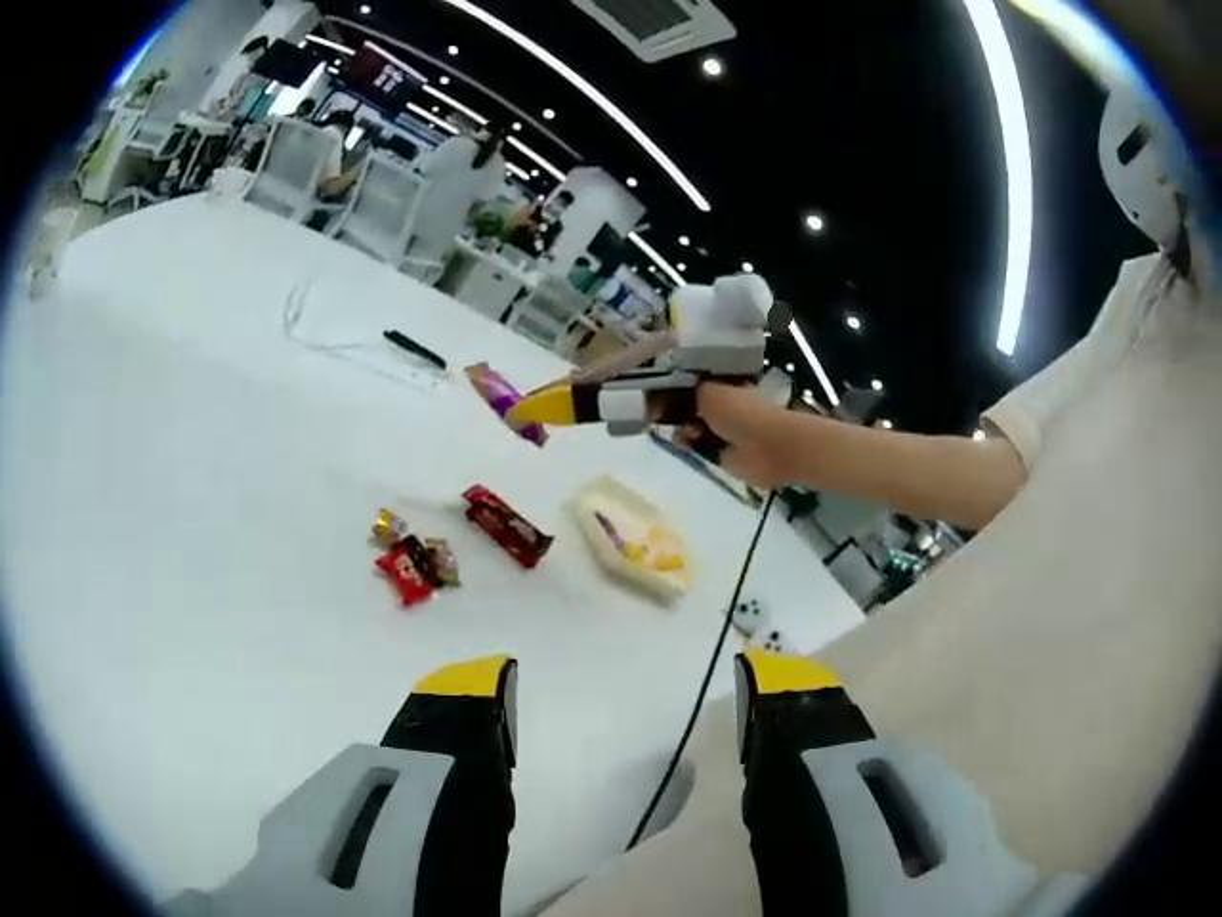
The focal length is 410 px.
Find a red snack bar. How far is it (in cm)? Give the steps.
Pixel: (489, 511)
Edges: (465, 497), (543, 556)
Apparent size = √((543 − 465)² + (556 − 497)²) = 98 px
Actual size ≈ 9.2 cm
Depth = focal length × actual size ÷ apparent size = 410 × 9.2 ÷ 98 = 38.5 cm
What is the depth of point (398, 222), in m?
1.285
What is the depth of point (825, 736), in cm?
6.0
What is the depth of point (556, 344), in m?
3.164
